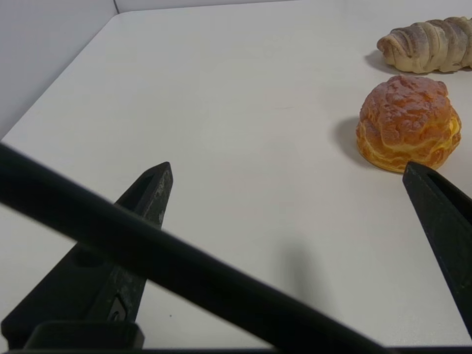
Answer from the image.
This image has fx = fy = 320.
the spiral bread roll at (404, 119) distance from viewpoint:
0.211 metres
